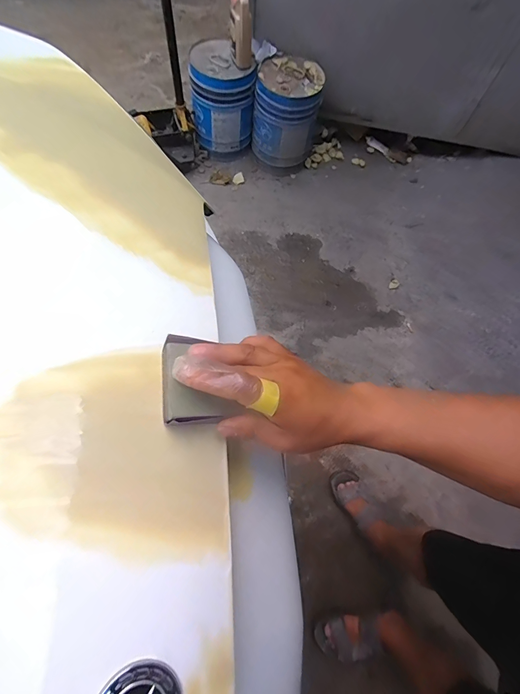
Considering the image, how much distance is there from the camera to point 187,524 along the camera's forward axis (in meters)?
0.269

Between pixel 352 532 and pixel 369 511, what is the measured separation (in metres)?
0.099

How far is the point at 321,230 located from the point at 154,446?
1348mm

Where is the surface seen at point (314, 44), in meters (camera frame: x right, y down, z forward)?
(0.207, -1.153, 1.311)

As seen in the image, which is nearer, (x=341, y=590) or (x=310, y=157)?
(x=341, y=590)

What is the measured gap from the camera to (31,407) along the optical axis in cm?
25.5

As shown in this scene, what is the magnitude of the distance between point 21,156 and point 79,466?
321mm

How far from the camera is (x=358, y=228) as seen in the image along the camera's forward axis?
4.866 feet

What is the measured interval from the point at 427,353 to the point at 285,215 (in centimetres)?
79.3

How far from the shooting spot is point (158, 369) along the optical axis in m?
0.304

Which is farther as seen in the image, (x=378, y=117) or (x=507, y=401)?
(x=378, y=117)

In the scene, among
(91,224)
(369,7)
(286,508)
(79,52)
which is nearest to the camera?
(91,224)

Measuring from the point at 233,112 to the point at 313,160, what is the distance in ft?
1.366

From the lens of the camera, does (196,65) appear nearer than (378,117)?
Yes

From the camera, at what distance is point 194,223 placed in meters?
0.416

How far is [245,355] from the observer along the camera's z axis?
286mm

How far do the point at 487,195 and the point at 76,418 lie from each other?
176.8 centimetres

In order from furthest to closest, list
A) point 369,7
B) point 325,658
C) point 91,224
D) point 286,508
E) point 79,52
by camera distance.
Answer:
point 79,52 → point 369,7 → point 325,658 → point 286,508 → point 91,224

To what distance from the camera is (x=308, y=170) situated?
1568 mm

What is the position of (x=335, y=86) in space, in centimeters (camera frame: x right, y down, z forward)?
(31.2, -107.5, 142.1)

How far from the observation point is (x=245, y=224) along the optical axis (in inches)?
56.64

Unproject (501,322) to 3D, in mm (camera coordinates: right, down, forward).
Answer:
(902, -93, 1285)

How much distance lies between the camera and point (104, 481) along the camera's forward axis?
256mm
